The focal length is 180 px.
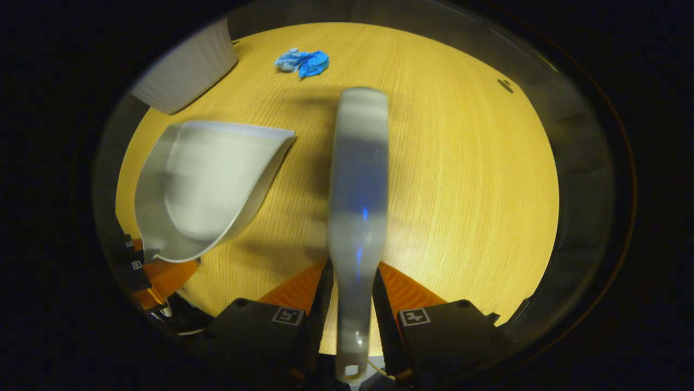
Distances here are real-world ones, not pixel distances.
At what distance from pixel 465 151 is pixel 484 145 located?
43mm

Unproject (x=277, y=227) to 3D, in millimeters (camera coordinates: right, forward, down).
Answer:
(-64, 147, 28)

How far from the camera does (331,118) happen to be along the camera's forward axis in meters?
0.155

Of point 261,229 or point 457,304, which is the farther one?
point 261,229

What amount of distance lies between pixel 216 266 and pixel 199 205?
0.274ft

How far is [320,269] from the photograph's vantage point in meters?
0.127

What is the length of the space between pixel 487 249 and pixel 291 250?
219 mm

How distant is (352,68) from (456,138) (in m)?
0.156

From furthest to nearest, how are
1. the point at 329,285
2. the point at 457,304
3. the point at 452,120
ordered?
the point at 452,120 → the point at 329,285 → the point at 457,304

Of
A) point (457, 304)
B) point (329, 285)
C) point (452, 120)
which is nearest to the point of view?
point (457, 304)

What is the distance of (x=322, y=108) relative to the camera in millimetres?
154

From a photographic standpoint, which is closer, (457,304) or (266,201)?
(457,304)

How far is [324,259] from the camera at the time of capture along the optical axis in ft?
0.477

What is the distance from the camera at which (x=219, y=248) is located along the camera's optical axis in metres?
0.142

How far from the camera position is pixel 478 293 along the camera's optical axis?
0.146 metres

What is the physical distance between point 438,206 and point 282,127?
0.178m

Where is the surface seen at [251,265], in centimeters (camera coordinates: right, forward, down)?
(-9.7, 14.3, 7.4)

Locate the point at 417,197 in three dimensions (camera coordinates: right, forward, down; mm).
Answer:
(64, 150, -2)

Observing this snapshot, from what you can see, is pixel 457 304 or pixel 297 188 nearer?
pixel 457 304

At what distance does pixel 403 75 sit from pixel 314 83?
0.112m

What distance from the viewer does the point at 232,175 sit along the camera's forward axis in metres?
0.152

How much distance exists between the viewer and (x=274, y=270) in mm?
144

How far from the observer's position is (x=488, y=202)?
0.152 metres
